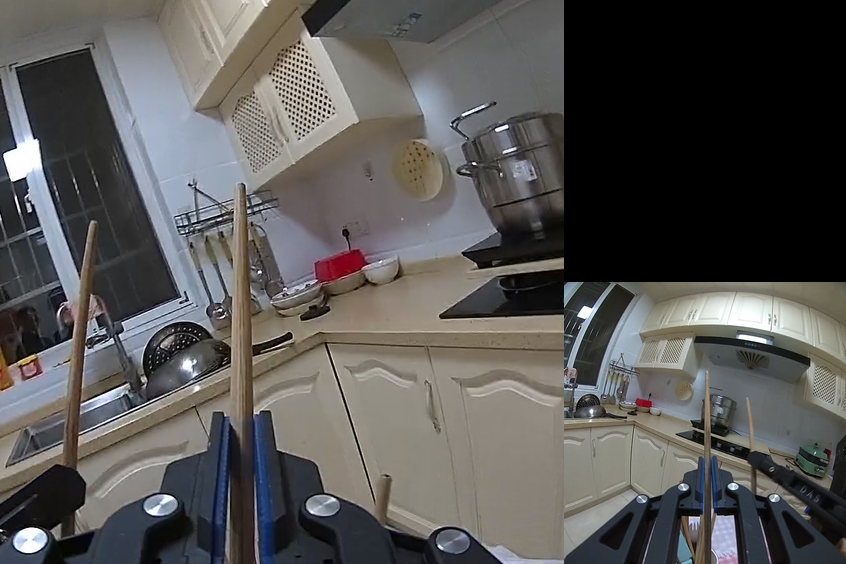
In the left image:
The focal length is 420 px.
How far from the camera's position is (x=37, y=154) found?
1.486 m

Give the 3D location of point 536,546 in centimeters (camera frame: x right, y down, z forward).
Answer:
(62.0, 59.2, 70.6)

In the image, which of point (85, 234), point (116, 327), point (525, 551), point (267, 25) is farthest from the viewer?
point (85, 234)

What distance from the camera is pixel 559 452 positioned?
24.78 inches

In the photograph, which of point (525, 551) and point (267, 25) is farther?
point (267, 25)

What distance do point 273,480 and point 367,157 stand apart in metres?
1.644

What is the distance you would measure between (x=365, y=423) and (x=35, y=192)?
1.503 meters

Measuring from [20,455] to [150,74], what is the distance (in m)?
1.604

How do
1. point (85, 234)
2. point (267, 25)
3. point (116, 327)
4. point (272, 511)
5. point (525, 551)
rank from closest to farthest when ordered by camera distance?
point (272, 511), point (525, 551), point (267, 25), point (116, 327), point (85, 234)

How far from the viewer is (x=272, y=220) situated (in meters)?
1.848

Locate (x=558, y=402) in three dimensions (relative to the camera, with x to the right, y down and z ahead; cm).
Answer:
(50.7, 20.2, 61.9)

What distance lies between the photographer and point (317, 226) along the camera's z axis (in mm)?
1951

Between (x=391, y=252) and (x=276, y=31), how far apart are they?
960 millimetres

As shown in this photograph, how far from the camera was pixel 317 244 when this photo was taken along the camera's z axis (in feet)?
6.379

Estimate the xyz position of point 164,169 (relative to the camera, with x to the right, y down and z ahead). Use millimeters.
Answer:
(-477, -472, 1654)

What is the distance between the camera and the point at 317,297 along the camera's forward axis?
165.9 cm

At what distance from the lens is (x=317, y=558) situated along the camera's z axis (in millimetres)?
68

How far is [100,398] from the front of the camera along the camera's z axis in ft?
4.335

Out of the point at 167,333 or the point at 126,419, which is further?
the point at 167,333

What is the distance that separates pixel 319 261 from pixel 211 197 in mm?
534

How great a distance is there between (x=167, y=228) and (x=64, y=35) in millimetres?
1104

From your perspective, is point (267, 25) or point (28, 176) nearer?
point (267, 25)

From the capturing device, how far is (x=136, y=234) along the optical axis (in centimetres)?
166.1
